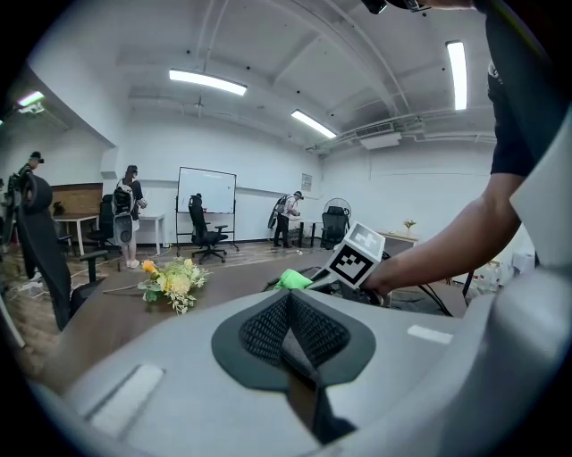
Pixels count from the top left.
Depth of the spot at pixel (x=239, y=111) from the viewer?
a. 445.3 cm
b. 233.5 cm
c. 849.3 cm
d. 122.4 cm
b
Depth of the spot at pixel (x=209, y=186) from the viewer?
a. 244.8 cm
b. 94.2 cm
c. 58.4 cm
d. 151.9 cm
a
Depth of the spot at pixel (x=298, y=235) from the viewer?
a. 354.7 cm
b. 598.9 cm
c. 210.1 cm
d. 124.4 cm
a
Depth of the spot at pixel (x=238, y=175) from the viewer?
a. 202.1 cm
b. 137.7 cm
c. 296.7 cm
c
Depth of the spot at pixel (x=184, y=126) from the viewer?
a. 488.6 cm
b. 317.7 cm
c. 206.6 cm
c
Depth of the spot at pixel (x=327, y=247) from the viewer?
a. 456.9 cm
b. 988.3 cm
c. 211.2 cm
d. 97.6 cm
c
